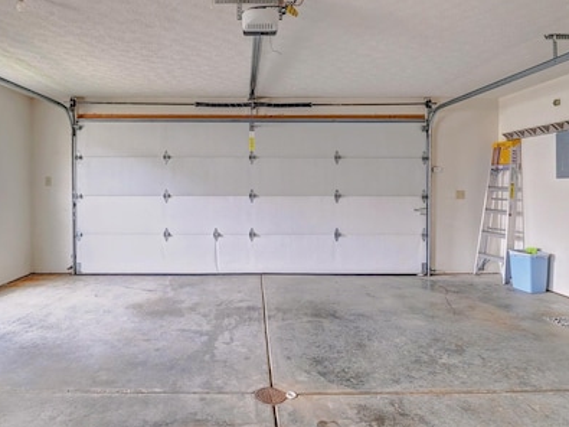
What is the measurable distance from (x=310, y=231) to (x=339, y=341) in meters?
2.30

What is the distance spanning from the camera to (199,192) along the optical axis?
16.5 feet

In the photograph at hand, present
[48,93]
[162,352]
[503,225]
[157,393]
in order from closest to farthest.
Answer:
[157,393] < [162,352] < [48,93] < [503,225]

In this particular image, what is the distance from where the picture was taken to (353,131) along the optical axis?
17.3 ft

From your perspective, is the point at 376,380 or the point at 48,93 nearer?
the point at 376,380

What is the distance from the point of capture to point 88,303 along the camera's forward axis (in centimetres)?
375

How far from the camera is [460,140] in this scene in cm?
549

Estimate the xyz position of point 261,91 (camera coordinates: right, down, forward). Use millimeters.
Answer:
(-336, -1628, 4643)

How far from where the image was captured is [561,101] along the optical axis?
4.52 m

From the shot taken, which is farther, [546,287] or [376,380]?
[546,287]

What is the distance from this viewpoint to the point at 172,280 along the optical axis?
15.8 feet

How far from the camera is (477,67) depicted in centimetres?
396

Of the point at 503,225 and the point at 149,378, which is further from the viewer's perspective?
the point at 503,225

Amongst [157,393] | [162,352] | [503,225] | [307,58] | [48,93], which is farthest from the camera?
[503,225]

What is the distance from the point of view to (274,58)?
3444mm

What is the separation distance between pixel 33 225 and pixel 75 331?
264 centimetres

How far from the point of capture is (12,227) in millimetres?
4328

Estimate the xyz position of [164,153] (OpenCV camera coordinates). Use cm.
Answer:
(-174, -87, 490)

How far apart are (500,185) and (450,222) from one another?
2.73ft

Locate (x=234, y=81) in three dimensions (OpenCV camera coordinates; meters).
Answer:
(-0.63, -1.59, 4.14)

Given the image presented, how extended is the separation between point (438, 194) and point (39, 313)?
5.31 metres

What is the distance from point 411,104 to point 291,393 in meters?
4.42

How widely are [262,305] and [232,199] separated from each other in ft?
5.70
